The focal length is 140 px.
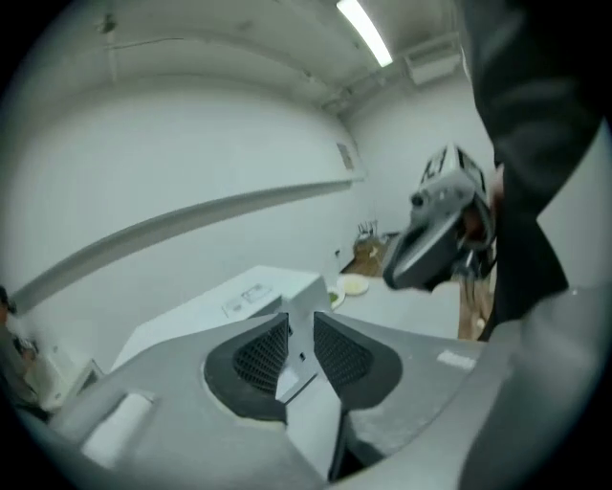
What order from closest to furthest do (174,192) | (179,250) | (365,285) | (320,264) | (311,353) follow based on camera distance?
(311,353)
(365,285)
(174,192)
(179,250)
(320,264)

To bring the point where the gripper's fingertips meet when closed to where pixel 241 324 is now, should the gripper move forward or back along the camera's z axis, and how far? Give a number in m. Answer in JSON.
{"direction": "back", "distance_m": 0.027}

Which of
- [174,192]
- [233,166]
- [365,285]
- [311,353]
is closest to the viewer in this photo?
[311,353]

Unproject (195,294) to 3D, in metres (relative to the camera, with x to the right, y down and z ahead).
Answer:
(-0.884, 0.417, 0.988)

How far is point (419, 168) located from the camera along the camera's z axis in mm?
2209

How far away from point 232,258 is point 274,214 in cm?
64.4

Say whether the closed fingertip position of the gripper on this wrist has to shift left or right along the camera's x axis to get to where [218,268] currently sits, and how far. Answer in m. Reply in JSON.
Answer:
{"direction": "left", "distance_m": 0.744}

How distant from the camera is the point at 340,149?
7.957 feet

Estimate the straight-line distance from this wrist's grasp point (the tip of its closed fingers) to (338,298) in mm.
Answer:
510

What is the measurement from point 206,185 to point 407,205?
3.409m

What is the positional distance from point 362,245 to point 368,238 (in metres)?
0.166

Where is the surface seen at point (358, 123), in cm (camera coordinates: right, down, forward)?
(123.1, -270.2, 259.4)

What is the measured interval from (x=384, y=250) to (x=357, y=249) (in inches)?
23.01

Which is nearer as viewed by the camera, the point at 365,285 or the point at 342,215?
the point at 365,285

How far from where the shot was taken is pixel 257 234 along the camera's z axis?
1405 millimetres

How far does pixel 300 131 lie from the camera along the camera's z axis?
1745 millimetres

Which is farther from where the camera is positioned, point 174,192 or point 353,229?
point 353,229

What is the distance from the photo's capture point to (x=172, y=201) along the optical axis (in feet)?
2.714

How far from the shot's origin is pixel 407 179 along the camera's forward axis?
95.83 inches

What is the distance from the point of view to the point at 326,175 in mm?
2038

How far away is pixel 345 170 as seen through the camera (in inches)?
96.45

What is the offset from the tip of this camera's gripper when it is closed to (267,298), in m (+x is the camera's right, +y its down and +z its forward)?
(-0.070, 0.041, 0.126)

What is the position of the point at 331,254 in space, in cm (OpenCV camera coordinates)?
(42.0, 16.0, 215.2)

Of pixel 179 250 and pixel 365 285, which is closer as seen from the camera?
pixel 365 285

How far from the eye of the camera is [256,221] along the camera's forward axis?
4.610 feet

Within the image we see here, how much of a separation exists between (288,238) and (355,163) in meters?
2.385

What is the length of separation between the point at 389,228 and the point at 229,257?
3.226 m
